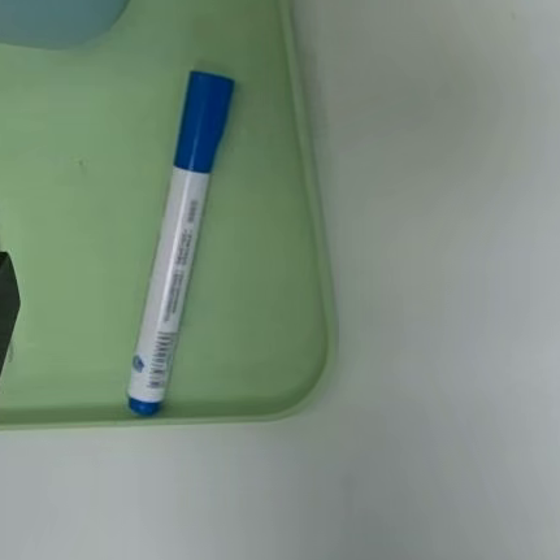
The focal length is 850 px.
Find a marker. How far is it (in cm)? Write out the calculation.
Pixel: (207, 87)
Edge pixels: (143, 416), (213, 74)
Apparent size = √((213 - 143)² + (416 - 74)²) = 349 px
Actual size ≈ 14.5 cm
Distance from the camera = focal length · actual size / apparent size = 850 · 14.5 / 349 = 35.3 cm
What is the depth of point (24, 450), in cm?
41.2
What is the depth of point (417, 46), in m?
0.31
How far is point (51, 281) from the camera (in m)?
0.39
